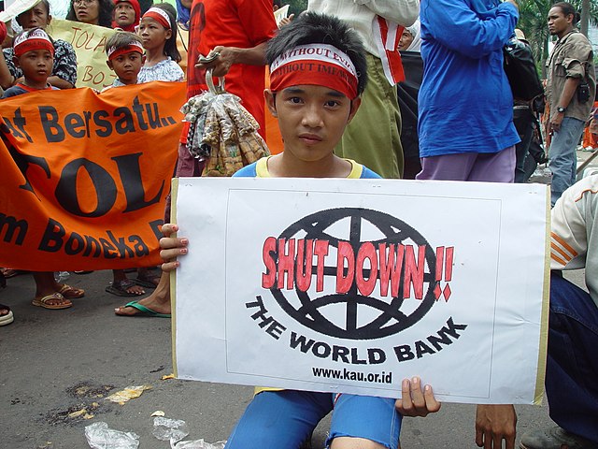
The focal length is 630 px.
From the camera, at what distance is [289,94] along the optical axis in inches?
72.0

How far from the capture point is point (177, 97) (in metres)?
4.32

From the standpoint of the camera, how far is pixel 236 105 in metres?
2.94

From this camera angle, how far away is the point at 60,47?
15.4 feet

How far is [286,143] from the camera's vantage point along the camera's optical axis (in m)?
1.90

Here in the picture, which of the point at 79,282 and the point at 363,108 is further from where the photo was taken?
the point at 79,282

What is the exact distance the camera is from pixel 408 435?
2.37 meters

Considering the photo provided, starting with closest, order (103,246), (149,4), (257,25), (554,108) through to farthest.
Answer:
1. (257,25)
2. (103,246)
3. (554,108)
4. (149,4)

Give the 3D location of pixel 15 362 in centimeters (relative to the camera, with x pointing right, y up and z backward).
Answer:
(-135, -65, -301)

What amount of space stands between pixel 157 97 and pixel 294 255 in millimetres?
2964

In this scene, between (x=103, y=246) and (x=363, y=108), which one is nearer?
(x=363, y=108)

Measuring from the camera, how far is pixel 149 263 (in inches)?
161

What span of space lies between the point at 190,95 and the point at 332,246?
194cm

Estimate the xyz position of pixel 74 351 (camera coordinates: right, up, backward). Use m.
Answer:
(-1.11, -0.62, -3.13)

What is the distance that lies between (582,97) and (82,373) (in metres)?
5.42

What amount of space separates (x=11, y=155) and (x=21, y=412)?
165 centimetres

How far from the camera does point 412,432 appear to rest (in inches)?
94.0

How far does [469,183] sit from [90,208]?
9.62 feet

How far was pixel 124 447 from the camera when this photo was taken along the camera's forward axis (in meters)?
2.24

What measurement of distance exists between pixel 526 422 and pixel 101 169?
2873 millimetres

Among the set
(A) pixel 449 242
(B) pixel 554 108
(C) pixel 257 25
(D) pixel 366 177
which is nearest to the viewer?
(A) pixel 449 242

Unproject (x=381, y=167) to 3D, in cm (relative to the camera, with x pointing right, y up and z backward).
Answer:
(42, 29, -323)
